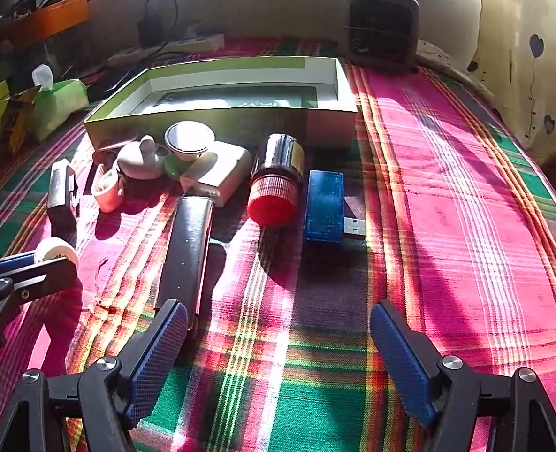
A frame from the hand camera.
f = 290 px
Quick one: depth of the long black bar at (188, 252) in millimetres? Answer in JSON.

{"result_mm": 137}

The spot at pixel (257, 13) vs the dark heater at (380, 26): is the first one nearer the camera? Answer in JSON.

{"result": false}

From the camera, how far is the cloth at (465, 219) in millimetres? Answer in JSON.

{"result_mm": 168}

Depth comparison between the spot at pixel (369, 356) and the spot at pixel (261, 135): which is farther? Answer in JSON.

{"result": "spot at pixel (261, 135)"}

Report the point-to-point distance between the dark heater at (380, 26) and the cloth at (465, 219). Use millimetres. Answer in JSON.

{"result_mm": 327}

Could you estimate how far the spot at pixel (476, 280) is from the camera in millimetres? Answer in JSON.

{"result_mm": 136}

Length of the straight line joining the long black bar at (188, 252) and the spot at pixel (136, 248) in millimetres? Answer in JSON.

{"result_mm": 47}

